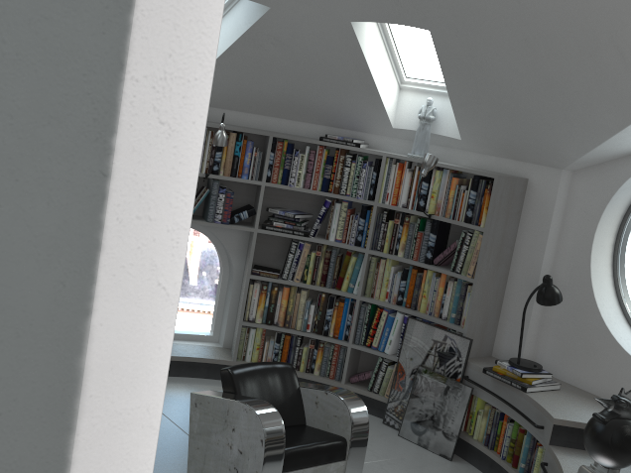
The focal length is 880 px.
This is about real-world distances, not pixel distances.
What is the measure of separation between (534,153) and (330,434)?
254cm

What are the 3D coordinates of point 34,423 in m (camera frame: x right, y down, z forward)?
(-0.46, 0.30, 1.41)

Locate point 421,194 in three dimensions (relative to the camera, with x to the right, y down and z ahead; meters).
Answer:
(0.80, -0.32, 6.73)

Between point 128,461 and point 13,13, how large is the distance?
0.78m

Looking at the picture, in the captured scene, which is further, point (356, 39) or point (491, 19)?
point (356, 39)

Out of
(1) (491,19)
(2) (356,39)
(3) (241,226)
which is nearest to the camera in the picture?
(1) (491,19)

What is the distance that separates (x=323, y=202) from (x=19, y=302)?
5.97m

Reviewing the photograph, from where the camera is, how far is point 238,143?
6869mm

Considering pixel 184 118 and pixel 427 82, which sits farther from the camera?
pixel 427 82

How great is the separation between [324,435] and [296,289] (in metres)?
2.05

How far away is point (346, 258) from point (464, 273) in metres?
1.00

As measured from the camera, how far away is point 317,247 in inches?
278

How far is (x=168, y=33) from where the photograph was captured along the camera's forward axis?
4.58 feet

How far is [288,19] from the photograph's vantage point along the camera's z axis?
6014 mm

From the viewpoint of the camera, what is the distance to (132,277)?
1457mm

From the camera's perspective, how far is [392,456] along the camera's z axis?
623 centimetres

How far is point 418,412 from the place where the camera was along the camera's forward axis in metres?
6.58

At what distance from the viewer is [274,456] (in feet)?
15.7

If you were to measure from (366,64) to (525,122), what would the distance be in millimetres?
1200

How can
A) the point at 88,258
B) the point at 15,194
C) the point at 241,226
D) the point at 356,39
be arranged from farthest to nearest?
the point at 241,226, the point at 356,39, the point at 88,258, the point at 15,194

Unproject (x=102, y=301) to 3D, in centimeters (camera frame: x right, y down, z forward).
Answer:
(-35, 11, 143)

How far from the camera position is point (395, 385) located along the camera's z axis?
6.80 m

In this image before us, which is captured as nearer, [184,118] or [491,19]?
[184,118]
